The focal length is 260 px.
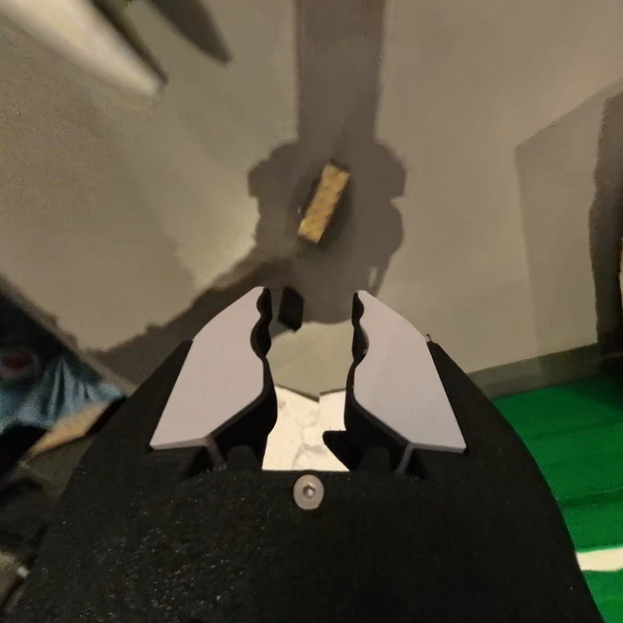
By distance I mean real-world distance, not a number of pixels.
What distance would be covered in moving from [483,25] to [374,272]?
0.492ft

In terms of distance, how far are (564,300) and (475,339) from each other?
0.076 m

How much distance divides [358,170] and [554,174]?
135 millimetres

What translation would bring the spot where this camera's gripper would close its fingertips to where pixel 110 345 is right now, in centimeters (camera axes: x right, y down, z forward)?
(-18.5, 4.0, 9.7)

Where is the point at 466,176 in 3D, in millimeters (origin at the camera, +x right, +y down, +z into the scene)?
(107, -93, 179)

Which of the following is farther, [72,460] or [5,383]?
[72,460]

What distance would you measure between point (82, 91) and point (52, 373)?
304 mm

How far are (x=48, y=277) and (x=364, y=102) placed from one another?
0.878 feet

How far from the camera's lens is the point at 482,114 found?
0.163 metres

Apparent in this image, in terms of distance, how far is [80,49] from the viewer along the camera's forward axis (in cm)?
7.9

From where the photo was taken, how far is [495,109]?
162 mm

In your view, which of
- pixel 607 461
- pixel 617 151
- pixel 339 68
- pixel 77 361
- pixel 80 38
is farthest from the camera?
pixel 77 361

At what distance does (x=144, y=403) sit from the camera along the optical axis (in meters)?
0.070

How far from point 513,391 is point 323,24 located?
1.117 feet

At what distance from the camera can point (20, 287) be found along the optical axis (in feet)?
0.696

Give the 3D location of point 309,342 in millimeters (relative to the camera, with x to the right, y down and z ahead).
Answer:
(-2, 29, 242)

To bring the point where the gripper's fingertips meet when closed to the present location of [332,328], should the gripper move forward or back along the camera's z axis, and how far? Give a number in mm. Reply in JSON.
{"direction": "forward", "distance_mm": 92}

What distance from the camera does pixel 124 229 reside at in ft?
0.634

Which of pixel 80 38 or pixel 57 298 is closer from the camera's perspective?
pixel 80 38

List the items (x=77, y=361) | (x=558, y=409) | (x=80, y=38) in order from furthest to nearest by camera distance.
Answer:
(x=77, y=361) → (x=558, y=409) → (x=80, y=38)

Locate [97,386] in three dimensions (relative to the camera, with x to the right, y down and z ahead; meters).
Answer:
(-0.277, 0.097, 0.338)

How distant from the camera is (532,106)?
16.2cm

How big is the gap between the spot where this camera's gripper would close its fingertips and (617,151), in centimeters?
22.6

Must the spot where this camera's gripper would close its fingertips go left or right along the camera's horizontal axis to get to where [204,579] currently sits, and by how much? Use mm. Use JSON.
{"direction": "left", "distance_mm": 16}

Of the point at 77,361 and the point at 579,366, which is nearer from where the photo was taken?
the point at 579,366

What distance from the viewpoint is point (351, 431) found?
0.075 meters

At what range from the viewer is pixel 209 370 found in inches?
3.16
